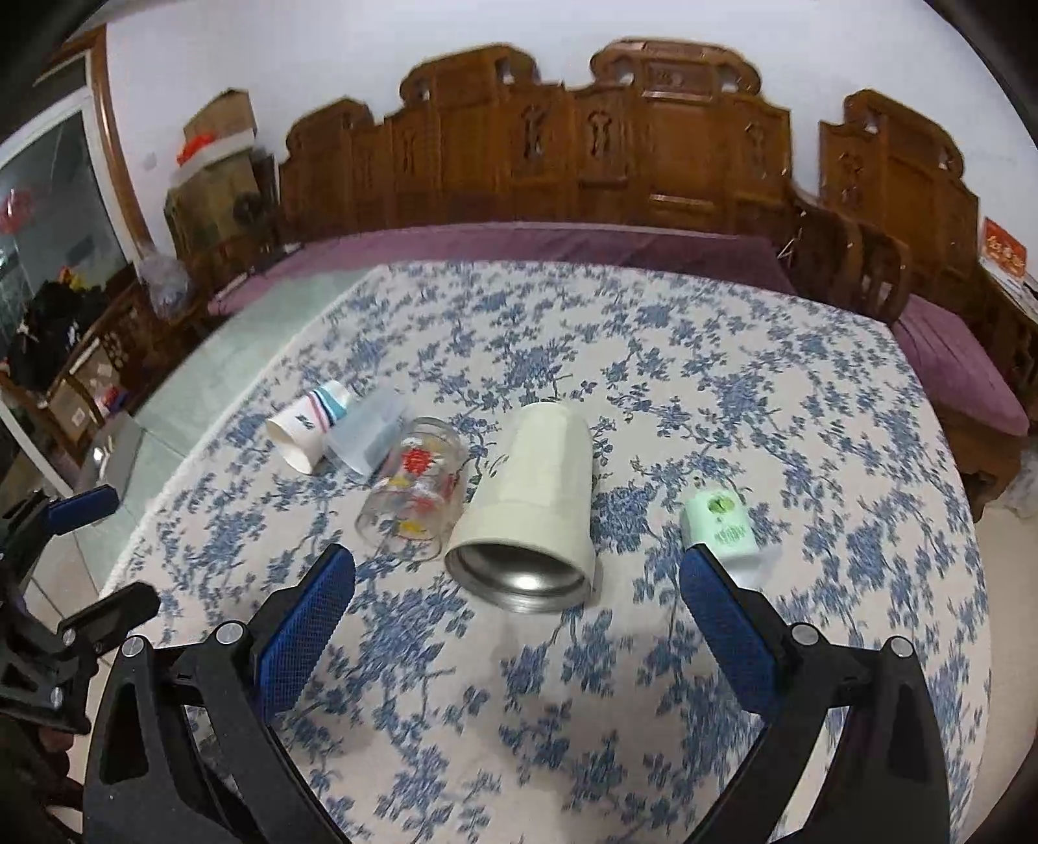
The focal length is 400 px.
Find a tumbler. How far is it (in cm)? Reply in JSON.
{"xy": [529, 507], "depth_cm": 21.9}
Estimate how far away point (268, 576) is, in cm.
29.5
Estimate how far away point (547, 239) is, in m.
1.016
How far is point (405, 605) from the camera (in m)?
0.272
